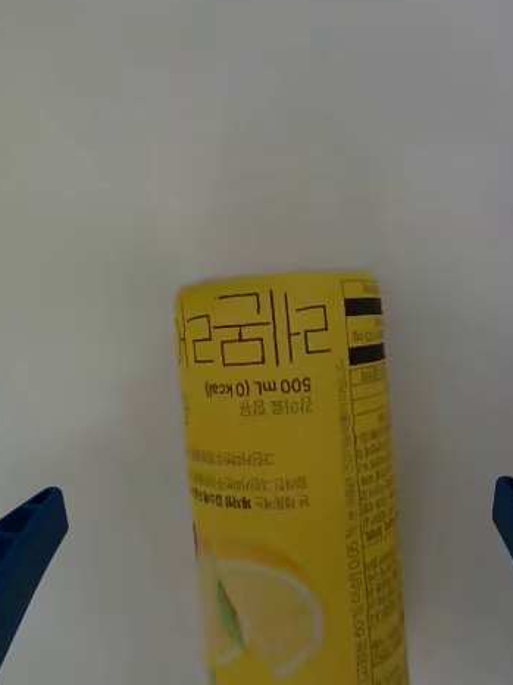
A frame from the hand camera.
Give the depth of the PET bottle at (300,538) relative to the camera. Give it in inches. 5.9 inches.
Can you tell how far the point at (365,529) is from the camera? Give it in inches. 6.1 inches.
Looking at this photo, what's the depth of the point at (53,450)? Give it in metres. 0.239 metres.
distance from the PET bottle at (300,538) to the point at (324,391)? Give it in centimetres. 3.9 centimetres.
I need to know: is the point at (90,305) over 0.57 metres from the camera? No.
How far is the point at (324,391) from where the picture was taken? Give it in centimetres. 14.9 centimetres.
